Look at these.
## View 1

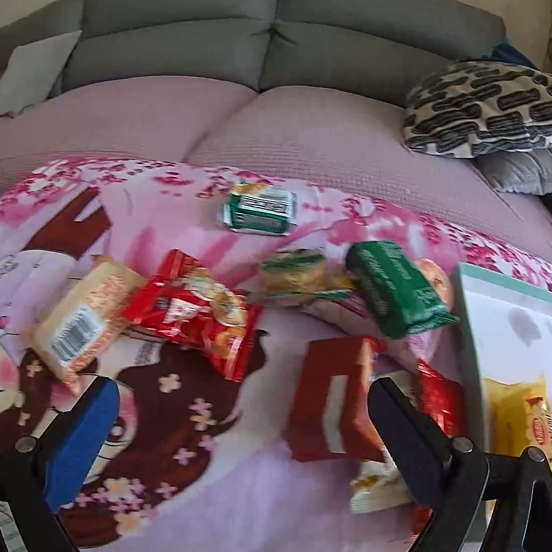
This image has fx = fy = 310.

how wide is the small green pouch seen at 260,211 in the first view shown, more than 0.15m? nope
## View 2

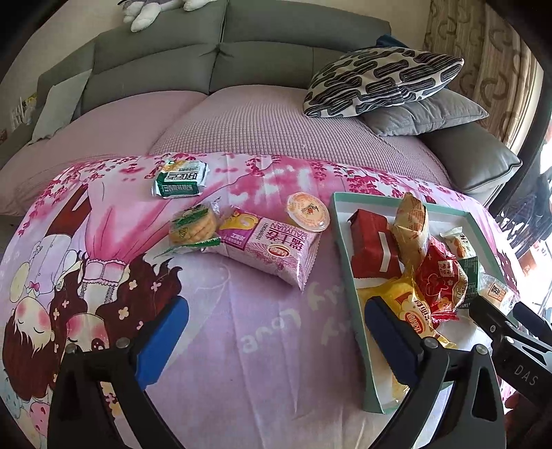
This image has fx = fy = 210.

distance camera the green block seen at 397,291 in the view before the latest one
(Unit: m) Depth: 0.171m.
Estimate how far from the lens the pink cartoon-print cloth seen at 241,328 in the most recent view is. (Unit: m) Close to 0.163m.
